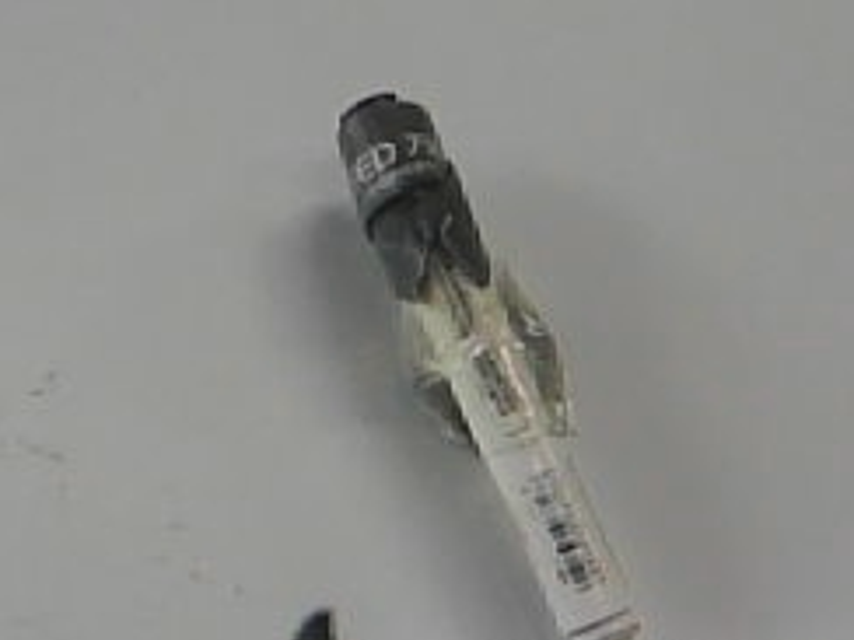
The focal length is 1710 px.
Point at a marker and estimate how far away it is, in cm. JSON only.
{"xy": [502, 403], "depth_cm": 32.7}
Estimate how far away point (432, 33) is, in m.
0.37
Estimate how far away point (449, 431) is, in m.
0.34
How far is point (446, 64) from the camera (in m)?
0.37
